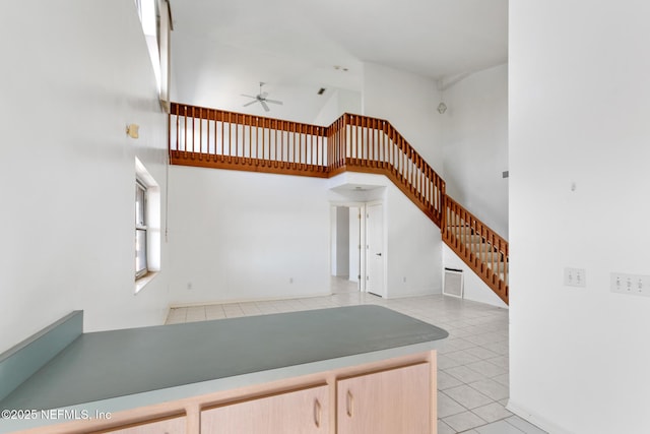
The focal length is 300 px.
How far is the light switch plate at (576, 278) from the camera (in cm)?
188.8
